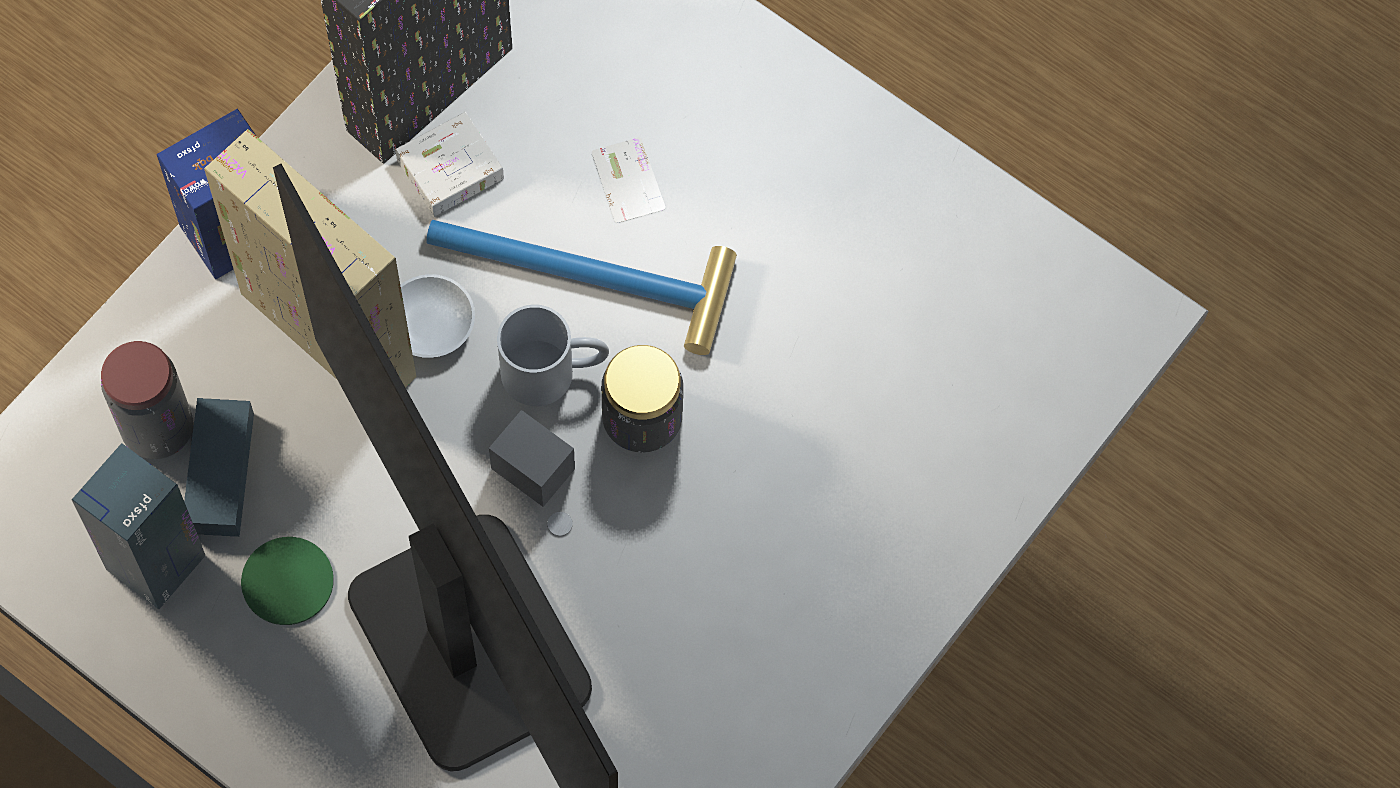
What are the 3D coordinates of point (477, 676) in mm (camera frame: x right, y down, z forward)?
(-212, 269, 2930)

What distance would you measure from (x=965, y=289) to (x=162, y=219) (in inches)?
54.47

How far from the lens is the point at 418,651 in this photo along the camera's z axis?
2.938 metres

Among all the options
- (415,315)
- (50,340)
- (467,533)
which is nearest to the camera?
(467,533)

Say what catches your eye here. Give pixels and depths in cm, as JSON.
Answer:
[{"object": "card", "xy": [628, 180], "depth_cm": 314.0}, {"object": "coin", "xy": [559, 523], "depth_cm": 299.8}]

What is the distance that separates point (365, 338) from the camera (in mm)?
2541

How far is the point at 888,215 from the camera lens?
3.132m

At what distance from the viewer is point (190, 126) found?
412.3 centimetres

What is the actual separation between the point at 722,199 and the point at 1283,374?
1.164m

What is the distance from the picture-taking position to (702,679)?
9.656 ft

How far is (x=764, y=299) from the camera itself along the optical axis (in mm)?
3094

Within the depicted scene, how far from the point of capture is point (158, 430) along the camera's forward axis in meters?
2.948

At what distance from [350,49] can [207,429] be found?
396mm

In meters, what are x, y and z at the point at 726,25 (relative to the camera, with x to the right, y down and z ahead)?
(0.028, -0.385, 3.211)

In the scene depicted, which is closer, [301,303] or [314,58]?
[301,303]

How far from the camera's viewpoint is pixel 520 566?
297.2cm

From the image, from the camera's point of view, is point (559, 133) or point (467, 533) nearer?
point (467, 533)

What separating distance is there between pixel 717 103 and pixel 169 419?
0.661 m
